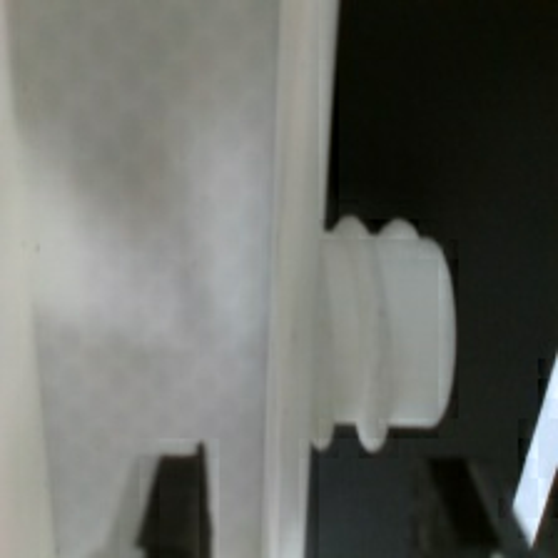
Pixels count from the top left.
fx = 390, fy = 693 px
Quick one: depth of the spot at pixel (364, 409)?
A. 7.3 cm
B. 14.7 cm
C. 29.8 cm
A
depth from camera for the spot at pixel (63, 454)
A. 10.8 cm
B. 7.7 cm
A
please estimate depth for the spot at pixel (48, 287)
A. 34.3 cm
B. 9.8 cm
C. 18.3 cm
B
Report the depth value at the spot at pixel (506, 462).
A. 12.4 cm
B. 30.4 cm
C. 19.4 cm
A
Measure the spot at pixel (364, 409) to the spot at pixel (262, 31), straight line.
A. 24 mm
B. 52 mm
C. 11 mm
B
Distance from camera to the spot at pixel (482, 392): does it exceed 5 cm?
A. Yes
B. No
A
